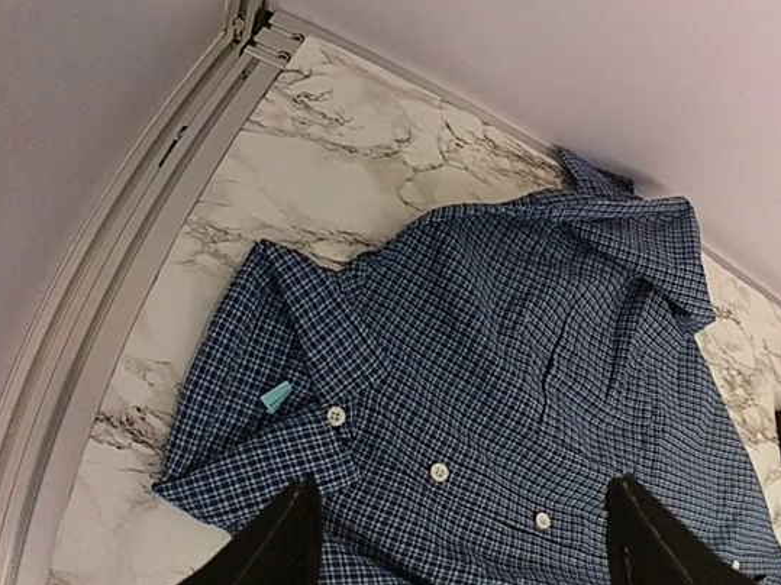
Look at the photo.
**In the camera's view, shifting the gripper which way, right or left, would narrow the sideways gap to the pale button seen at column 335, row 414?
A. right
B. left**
B. left

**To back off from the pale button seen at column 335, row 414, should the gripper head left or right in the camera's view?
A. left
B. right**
B. right

